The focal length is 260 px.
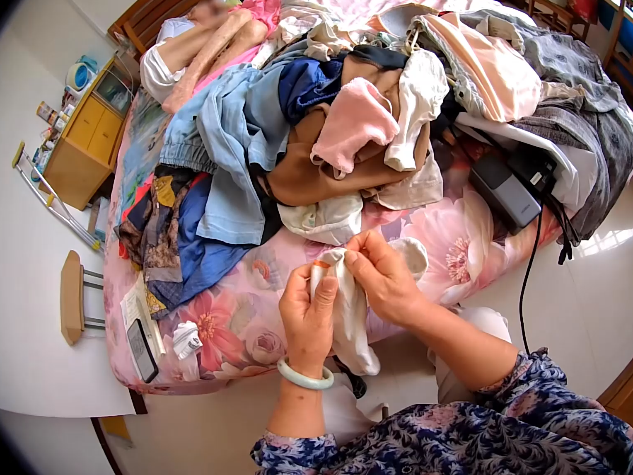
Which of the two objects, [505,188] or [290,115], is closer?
[505,188]

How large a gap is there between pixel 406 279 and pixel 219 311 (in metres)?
0.349

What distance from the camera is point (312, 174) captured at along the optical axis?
38.4 cm

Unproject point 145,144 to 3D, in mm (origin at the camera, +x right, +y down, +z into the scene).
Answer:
(-707, -367, 816)

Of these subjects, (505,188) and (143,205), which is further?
(143,205)

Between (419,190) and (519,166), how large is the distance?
0.177m

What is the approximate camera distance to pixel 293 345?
279mm

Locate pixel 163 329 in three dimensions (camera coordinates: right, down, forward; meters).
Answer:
(-0.362, 0.217, 0.492)

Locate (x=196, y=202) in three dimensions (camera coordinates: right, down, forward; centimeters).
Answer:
(-24.7, -7.0, 47.9)

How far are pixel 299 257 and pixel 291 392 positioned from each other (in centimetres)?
21.5

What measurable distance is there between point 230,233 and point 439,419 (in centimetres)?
46.4

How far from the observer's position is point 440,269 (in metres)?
0.336

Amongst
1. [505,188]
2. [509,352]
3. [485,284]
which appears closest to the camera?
[509,352]

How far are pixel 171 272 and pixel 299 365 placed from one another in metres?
0.345

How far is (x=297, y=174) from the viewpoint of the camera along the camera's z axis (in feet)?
1.323

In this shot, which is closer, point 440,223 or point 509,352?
point 509,352

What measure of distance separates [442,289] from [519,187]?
7.87 inches

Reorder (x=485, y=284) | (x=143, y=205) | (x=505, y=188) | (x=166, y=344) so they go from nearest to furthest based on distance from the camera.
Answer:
(x=505, y=188) → (x=485, y=284) → (x=166, y=344) → (x=143, y=205)

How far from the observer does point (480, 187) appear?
349 millimetres

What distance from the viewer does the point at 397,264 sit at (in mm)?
263

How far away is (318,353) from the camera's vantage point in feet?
0.896

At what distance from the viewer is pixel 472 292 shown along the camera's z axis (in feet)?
1.107

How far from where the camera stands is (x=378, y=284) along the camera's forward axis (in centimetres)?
25.8
